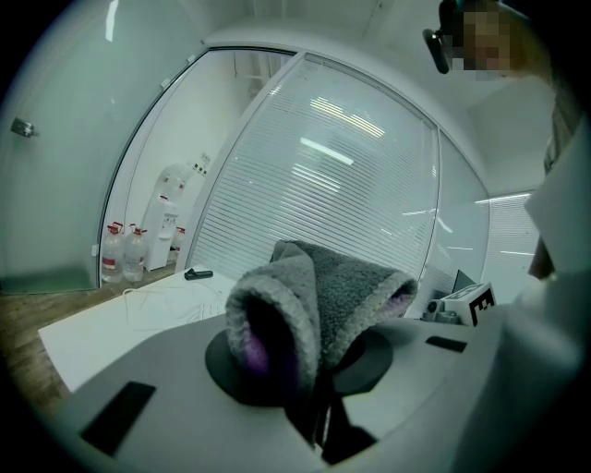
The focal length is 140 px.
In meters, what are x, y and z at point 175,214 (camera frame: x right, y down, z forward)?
(-1.582, -0.258, 1.534)

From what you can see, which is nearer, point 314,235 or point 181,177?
point 314,235

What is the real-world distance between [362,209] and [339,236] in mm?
185

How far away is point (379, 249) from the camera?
0.664 meters

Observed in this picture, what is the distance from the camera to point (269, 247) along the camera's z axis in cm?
62.0

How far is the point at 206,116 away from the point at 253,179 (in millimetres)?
1972

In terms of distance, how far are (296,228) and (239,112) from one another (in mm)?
2945

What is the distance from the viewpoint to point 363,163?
65.5 centimetres

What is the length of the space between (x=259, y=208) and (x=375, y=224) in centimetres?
58.3

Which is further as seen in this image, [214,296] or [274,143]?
[274,143]

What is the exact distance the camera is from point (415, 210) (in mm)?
683

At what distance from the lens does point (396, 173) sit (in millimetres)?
673

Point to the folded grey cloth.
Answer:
(319,300)

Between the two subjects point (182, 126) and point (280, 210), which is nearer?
point (280, 210)

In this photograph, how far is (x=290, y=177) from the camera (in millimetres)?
626

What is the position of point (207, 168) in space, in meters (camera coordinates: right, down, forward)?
(-1.504, -1.136, 2.063)

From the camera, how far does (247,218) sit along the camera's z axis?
612mm

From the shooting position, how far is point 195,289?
1.282 feet
